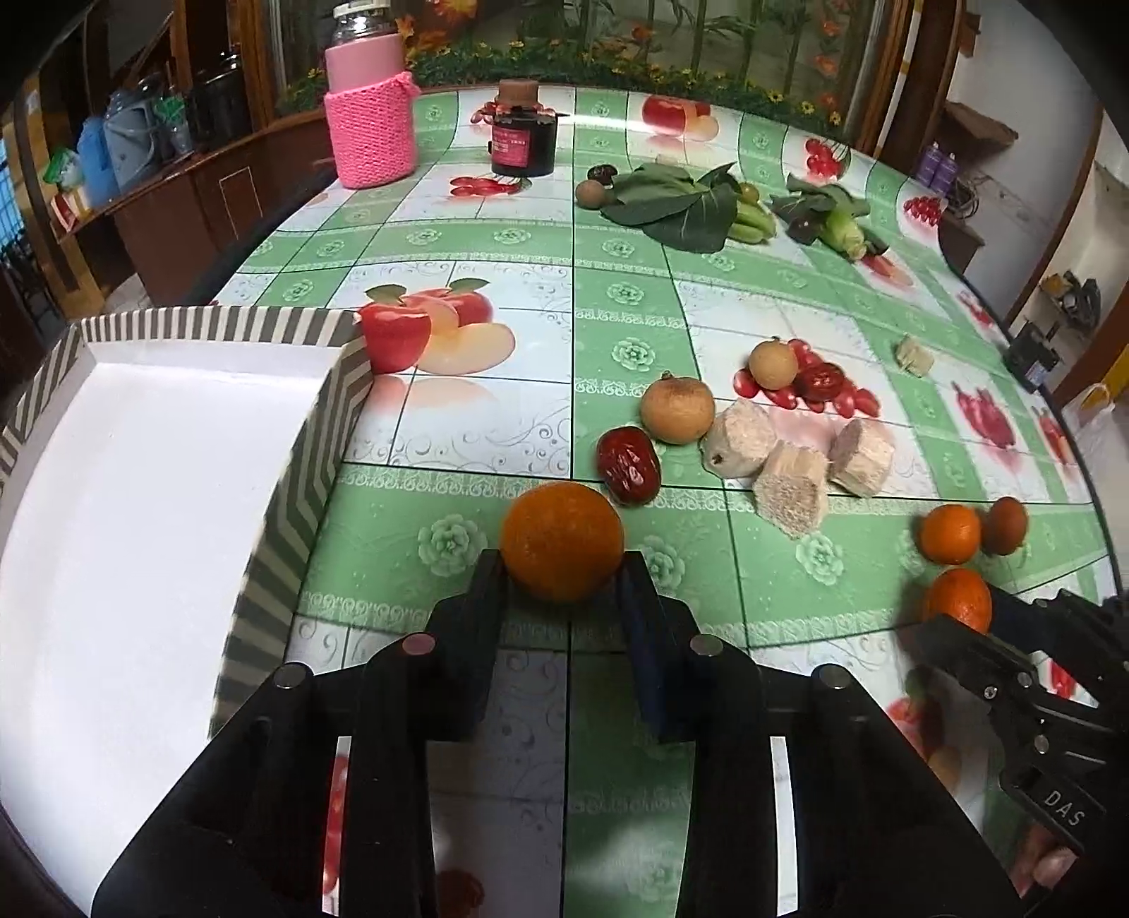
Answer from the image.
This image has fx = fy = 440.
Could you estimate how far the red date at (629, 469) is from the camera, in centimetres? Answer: About 14.2 cm
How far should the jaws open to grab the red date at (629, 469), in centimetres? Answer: About 2.0 cm
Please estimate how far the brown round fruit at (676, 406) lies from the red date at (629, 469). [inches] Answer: About 1.2 in
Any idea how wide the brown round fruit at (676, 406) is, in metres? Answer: About 0.027 m
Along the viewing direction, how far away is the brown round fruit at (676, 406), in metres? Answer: About 0.150 m
